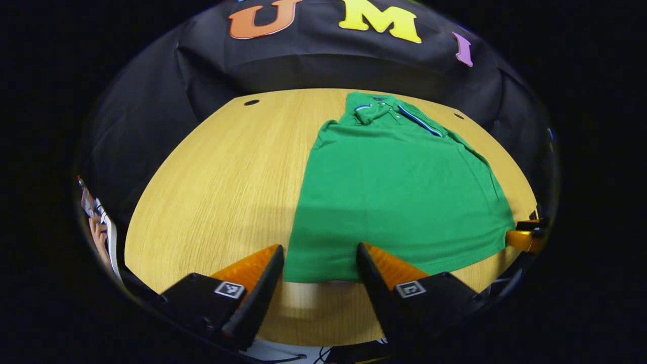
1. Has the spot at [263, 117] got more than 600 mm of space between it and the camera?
No.
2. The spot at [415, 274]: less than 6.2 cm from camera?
No.
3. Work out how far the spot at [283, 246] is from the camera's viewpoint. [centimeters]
Its depth is about 14.2 cm.
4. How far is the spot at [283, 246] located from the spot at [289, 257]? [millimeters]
14 mm or so.
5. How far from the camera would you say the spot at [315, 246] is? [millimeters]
Somewhere near 143 mm.
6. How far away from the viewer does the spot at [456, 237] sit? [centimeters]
I'd estimate 13.0 cm.
